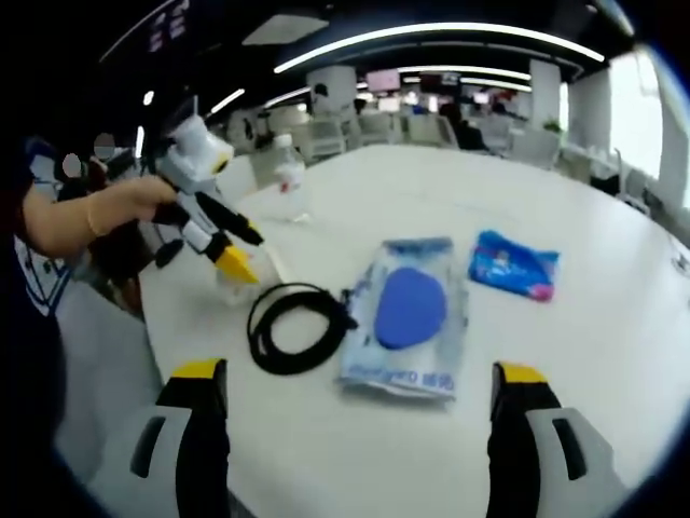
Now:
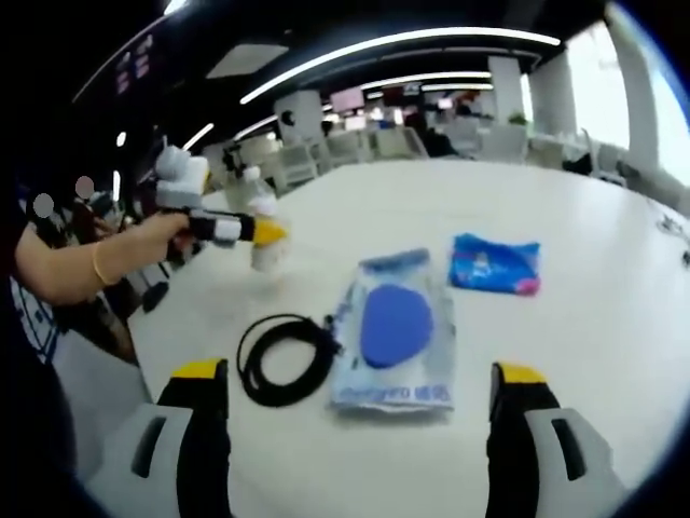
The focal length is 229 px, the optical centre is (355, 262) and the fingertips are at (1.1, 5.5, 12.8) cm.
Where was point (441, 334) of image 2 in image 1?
[454, 324]
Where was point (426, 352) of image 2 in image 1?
[437, 340]
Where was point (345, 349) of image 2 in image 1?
[359, 325]
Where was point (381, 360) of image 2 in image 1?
[392, 342]
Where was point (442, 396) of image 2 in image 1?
[448, 385]
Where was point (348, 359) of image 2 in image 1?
[361, 336]
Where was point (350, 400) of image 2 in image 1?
[358, 377]
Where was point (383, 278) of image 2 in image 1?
[404, 261]
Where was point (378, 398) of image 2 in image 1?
[386, 379]
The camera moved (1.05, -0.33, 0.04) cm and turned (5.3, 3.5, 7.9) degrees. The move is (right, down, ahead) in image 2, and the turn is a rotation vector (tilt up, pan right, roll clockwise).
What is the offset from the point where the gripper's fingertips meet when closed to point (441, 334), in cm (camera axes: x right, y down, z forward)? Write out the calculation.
In image 1: (454, 324)
Lens distortion: small
Corrected for the turn = (454, 324) rotated by (-5.3, -3.5, -7.9) degrees = (449, 332)
Shift in x = 449 − 441 = 8 px, too small to triangulate
Depth by eye ≈ 20.5 cm
Right of the camera ≈ 8.4 cm
Down from the camera ≈ 6.9 cm
Offset = (right, down, depth) − fingertips = (8.4, 6.9, 20.5) − (1.1, 5.5, 12.8) = (7.3, 1.4, 7.7) cm
Between the fingers? no
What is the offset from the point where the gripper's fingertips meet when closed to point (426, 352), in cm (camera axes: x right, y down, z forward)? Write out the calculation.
In image 1: (437, 340)
Lens distortion: too large to triangulate
Depth by eye ≈ 19.7 cm
Right of the camera ≈ 6.7 cm
Down from the camera ≈ 8.4 cm
Offset = (right, down, depth) − fingertips = (6.7, 8.4, 19.7) − (1.1, 5.5, 12.8) = (5.6, 2.9, 6.9) cm
Between the fingers? no
